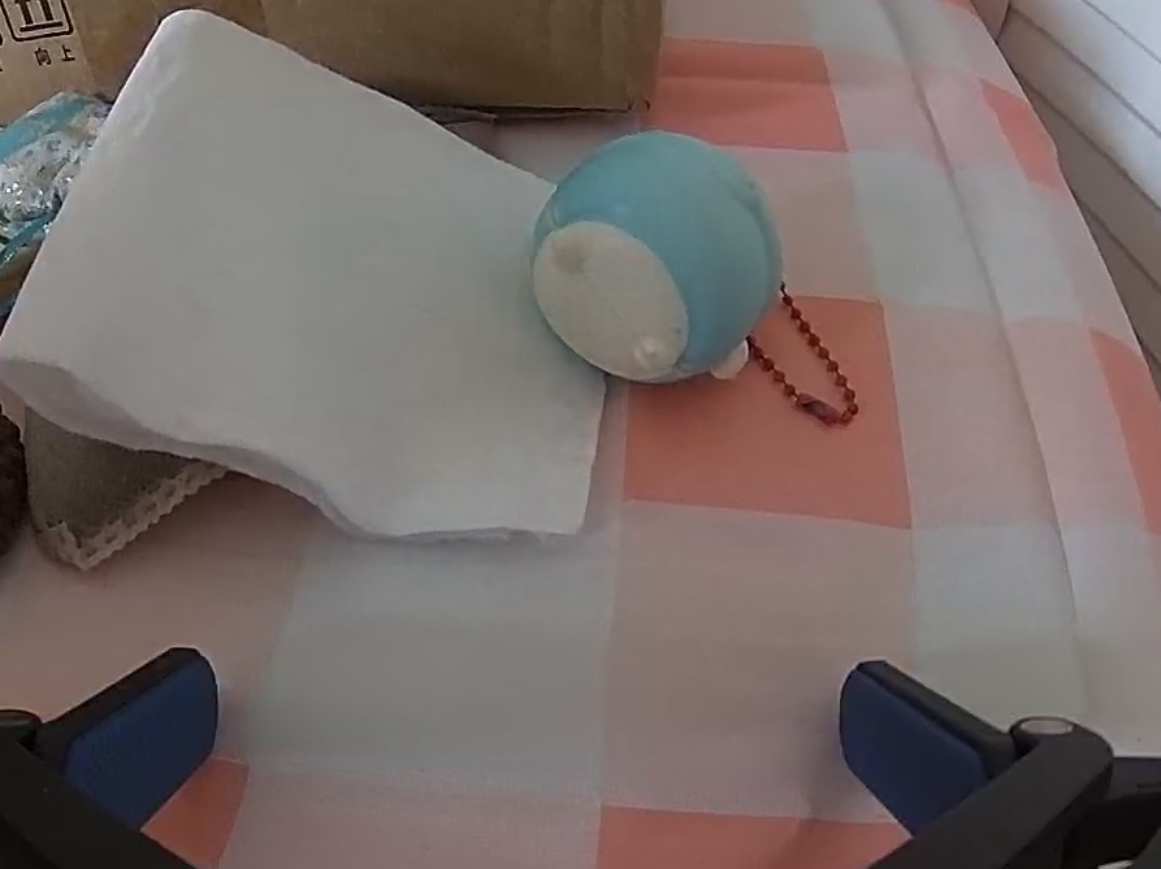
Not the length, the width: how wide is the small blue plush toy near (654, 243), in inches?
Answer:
1.8 inches
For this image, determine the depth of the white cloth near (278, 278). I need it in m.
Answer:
0.167 metres
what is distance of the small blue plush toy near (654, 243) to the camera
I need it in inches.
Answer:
6.3 inches
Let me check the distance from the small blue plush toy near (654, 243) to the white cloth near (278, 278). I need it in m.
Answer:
0.066 metres
